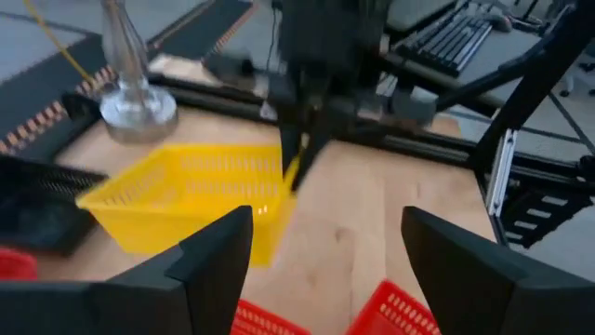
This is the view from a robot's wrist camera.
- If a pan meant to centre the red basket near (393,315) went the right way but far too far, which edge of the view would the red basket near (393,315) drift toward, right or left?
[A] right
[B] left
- [B]
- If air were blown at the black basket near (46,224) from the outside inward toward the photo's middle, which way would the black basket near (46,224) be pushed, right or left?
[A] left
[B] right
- [B]
